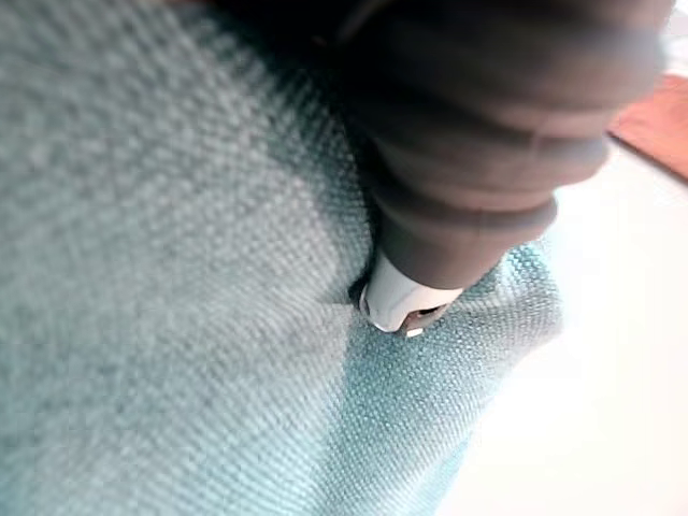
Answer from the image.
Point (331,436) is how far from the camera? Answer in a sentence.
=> I'd estimate 11.0 cm.
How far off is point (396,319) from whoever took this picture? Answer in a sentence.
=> It's 9.1 cm away.
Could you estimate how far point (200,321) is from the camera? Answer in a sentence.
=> Its depth is about 6.9 cm.
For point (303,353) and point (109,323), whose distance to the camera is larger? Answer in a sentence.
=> I think point (303,353).
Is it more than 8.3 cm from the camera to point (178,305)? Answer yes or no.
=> no
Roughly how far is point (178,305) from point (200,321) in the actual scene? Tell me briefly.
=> Close to 0.6 cm.
